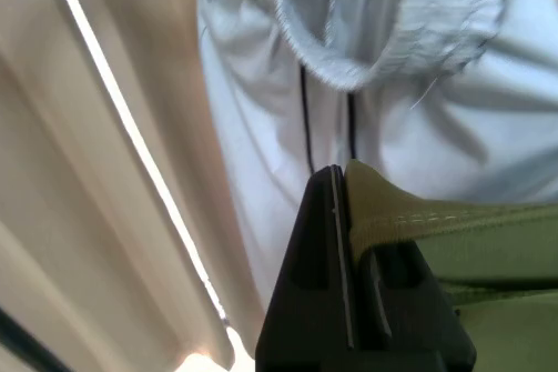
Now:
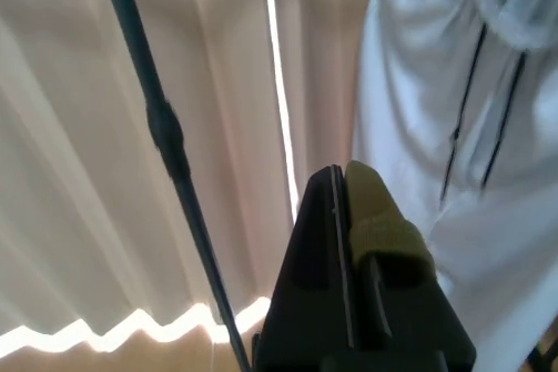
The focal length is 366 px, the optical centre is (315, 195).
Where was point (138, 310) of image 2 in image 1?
out of view
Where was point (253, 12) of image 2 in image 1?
[59, 54]
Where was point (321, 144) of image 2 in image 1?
[199, 188]
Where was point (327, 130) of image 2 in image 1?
[203, 171]
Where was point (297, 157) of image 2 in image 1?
[174, 206]
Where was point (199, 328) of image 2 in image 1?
out of view
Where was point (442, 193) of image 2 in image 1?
hidden
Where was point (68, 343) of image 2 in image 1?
out of view
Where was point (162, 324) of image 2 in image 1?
out of view
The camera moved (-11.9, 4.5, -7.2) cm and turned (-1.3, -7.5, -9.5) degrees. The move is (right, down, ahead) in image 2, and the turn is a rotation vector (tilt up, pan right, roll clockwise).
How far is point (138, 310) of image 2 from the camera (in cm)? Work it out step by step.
Same point in image 1: out of view, so can't triangulate
Depth by eye ≈ 101.5 cm
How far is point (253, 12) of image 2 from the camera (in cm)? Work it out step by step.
Same point in image 1: (59, 54)
Lens distortion: small
Without the rotation = (59, 54) rotated by (1.3, 7.5, 9.5) degrees = (147, 21)
Disparity in x = 147 − 253 = -106 px
Pixels from centre = 147 − 315 = -168 px
Depth = (focal length × move right − pixels from centre × move ahead) ÷ disparity = (366 × (-11.9) − (-168) × (-7.2)) ÷ (-106) = (-4355.4 − 1209.6) ÷ (-106) = -5565 ÷ (-106) = 52.5 cm
